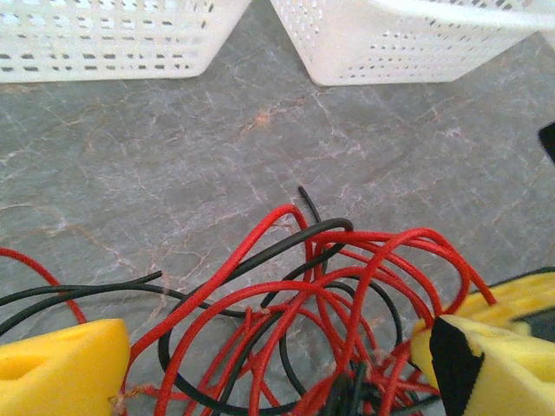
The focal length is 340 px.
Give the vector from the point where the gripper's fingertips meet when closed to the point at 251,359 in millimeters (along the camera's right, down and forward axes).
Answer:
(-13, 44, 85)

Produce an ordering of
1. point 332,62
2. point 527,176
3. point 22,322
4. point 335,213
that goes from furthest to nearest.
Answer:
point 527,176, point 332,62, point 335,213, point 22,322

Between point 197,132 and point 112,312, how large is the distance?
130 mm

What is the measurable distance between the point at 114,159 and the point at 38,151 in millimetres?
41

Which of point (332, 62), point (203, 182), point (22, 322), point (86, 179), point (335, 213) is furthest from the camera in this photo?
point (332, 62)

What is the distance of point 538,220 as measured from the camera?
1.061 feet

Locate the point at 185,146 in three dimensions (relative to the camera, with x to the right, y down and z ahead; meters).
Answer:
(-0.060, -0.042, 0.232)

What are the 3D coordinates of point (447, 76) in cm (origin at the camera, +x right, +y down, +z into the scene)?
(18.3, -13.9, 35.5)

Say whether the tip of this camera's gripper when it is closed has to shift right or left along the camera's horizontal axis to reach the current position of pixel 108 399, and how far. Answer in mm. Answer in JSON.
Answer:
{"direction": "left", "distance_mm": 43}

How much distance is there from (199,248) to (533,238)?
30.1 centimetres

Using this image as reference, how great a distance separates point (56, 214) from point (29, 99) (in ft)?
0.273

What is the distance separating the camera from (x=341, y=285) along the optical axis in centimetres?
21.0

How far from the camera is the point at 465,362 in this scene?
0.252 feet

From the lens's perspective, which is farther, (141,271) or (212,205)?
(212,205)

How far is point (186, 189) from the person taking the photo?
0.217m

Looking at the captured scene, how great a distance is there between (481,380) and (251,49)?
0.297 meters

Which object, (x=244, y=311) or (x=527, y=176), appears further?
(x=527, y=176)

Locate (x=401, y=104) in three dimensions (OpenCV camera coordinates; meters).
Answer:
(0.128, -0.104, 0.337)

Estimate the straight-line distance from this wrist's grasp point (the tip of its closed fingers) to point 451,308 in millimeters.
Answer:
79

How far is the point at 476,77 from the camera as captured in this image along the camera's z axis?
41.5cm

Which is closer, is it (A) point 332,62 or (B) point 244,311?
(B) point 244,311

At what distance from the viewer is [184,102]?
0.249m

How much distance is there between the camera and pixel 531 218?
321 millimetres

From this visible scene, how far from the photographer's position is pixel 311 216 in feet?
0.785

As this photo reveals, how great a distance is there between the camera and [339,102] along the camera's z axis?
306mm

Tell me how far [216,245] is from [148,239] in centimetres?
3.9

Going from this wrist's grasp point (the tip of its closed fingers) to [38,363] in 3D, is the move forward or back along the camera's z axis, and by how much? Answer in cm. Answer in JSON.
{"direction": "back", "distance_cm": 2.2}
